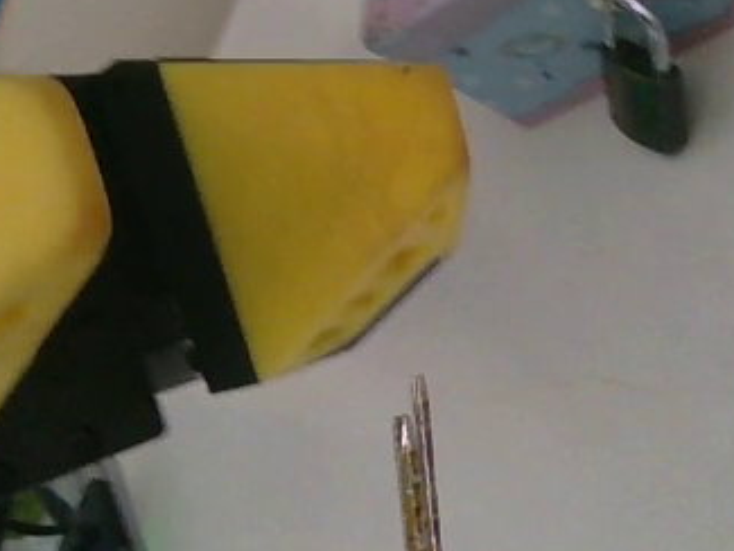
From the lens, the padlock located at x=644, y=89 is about 26.6 cm away.
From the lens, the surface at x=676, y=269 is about 26.6 cm away.
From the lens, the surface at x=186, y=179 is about 14.6 cm away.
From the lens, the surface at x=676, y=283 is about 26.5 cm away.
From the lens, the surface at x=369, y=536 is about 35.0 cm away.
